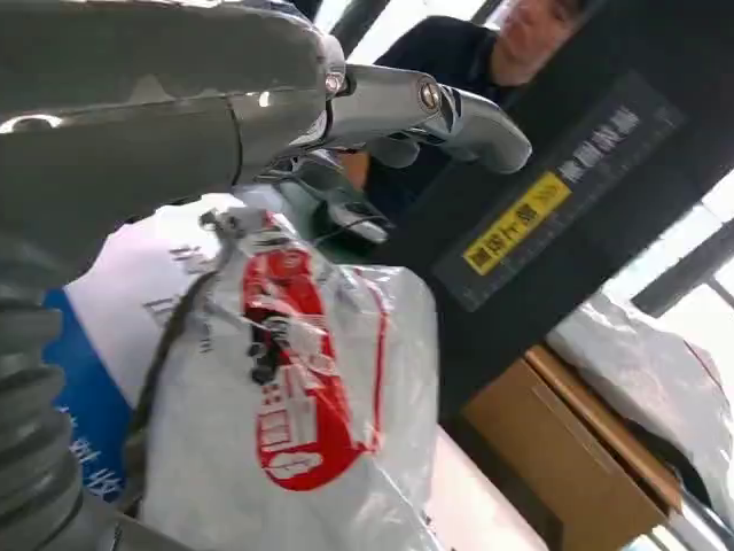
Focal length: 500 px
what is distance of point (410,229) to the camera
1. 26.3 cm
2. 64.9 cm
3. 16.8 cm
4. 41.4 cm
4.

what is distance of point (663,55) to the camera
1. 19.8 cm
2. 31.8 cm
2.

what is distance of point (574,486) to the camera
1. 81.7 cm
2. 45.0 cm
2.

what is distance of point (450,251) to the camera
1. 20.8 cm
2. 40.1 cm
2.

what is distance of point (486,198) to the camera
1. 74.5 cm
2. 10.0 cm
3. 38.2 cm
4. 19.5 cm
3.

what is distance of point (646,366) to the camera
1. 49.0 cm
2. 31.8 cm
3. 116.5 cm
4. 75.6 cm
1.

how far is it point (587,110) to point (486,198)
1. 20.3 cm
2. 9.3 cm
3. 4.3 cm
2.

I'd like to know the distance between point (450,251) and point (663,55).
1. 9.5 cm
2. 20.0 cm
2.

